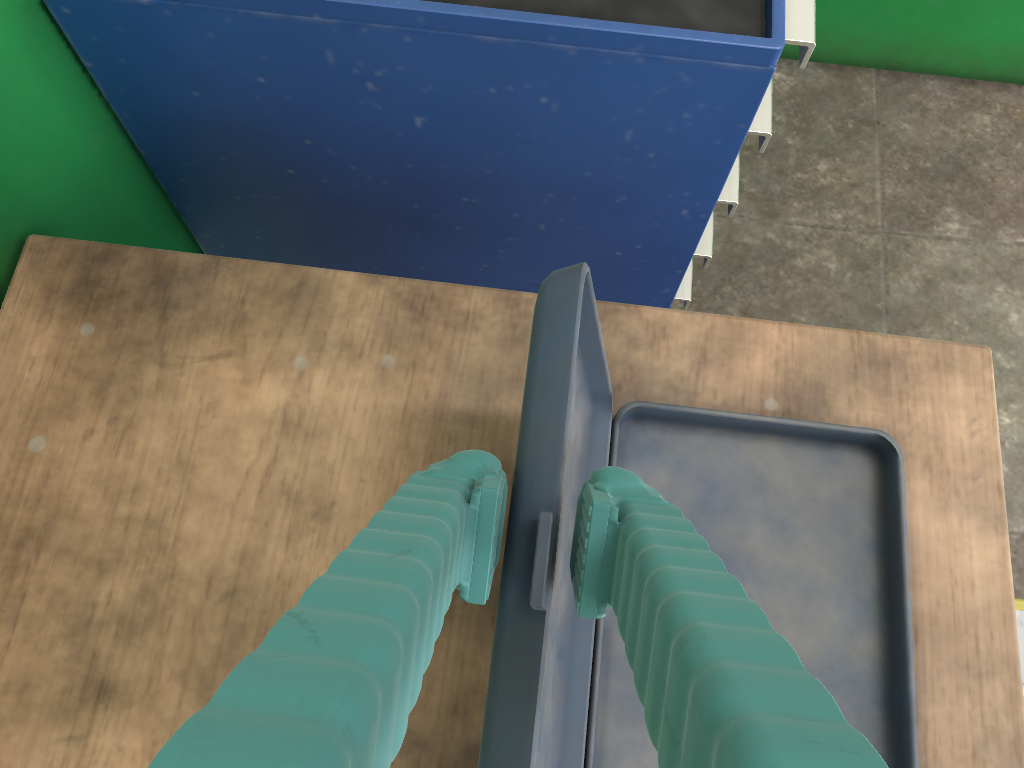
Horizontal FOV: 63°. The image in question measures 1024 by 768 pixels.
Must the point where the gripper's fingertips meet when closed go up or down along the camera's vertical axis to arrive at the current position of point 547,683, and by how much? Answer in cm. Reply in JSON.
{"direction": "down", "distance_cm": 8.8}

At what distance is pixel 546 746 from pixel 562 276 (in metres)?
0.224

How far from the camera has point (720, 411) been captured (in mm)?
481

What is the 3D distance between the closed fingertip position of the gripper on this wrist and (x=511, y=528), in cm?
1.0

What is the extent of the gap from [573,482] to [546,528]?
0.167 m

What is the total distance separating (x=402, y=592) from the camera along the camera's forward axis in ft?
0.539

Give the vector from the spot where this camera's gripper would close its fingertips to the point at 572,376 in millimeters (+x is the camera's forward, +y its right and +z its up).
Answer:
(15, 13, 54)

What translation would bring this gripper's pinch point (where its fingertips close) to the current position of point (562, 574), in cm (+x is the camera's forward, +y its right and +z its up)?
(12.6, 1.6, -4.5)

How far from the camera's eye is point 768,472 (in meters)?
0.491

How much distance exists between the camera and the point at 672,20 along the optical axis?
20.18 inches

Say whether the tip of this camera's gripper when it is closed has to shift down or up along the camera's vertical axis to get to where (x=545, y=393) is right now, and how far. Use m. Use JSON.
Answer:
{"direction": "up", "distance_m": 0.048}

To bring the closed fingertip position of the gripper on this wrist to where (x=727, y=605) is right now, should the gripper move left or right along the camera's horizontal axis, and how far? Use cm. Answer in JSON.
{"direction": "right", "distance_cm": 3.6}

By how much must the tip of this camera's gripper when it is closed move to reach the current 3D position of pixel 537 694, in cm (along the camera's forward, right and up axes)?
(-2.5, -0.1, -4.9)

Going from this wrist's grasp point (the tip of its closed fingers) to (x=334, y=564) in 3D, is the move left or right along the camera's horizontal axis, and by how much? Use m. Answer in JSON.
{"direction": "left", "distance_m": 0.047}

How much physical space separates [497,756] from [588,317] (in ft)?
0.624

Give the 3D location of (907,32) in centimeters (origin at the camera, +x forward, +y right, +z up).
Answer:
(162.1, 76.3, 67.8)

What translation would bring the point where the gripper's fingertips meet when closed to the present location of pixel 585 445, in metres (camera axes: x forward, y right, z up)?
(0.168, 0.031, 0.017)

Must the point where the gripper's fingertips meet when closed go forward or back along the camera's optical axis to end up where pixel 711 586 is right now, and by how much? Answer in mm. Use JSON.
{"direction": "back", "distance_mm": 105}

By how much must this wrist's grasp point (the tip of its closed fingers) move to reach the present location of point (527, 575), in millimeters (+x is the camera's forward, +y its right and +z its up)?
(-9, -4, -15)

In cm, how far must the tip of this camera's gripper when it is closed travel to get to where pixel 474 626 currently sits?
18.3
